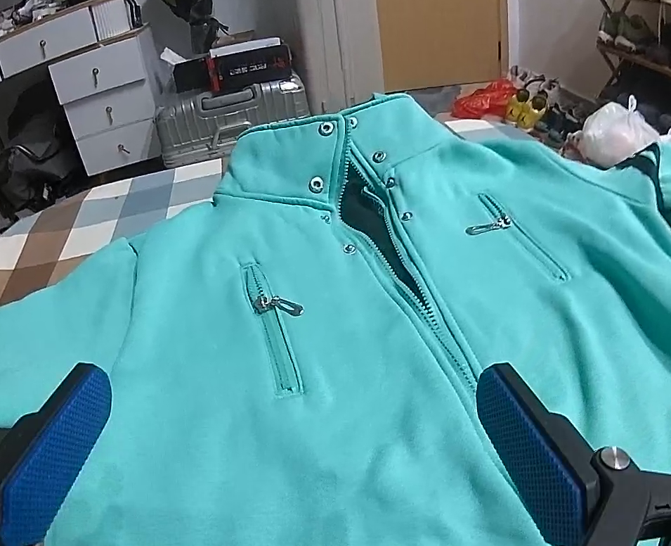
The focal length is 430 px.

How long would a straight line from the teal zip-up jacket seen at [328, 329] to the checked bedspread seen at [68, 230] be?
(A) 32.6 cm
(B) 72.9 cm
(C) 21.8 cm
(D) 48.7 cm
A

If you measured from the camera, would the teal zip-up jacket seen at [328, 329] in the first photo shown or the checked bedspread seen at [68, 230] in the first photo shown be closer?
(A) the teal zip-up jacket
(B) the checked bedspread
A

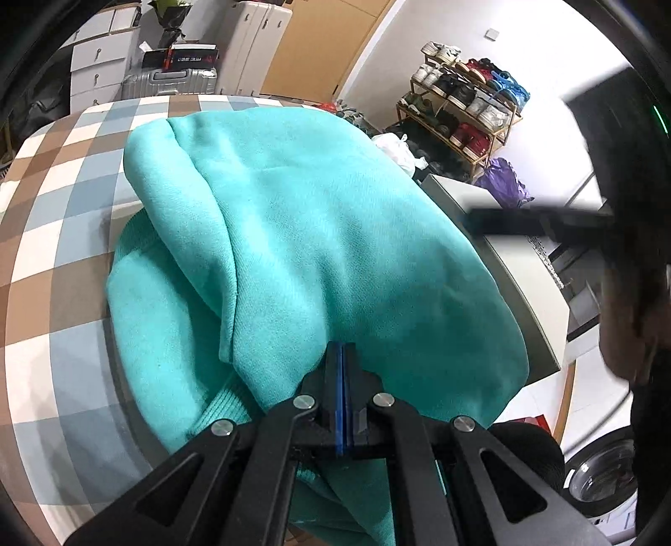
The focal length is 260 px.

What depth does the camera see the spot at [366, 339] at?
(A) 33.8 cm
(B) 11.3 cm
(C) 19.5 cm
B

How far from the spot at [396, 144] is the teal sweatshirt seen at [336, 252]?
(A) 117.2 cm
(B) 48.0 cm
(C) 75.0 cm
A

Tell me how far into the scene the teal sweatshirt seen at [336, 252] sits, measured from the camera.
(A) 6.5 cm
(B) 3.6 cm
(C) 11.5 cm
C

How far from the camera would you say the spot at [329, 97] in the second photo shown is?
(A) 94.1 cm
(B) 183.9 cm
B

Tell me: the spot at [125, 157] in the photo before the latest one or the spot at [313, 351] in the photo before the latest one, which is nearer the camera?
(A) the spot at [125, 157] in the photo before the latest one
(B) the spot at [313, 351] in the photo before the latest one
B

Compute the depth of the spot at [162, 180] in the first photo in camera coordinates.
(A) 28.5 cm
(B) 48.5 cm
B

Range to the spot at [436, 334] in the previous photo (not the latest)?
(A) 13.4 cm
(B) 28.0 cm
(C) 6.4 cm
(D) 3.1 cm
B

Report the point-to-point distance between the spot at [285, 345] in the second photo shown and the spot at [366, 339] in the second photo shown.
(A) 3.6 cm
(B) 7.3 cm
A

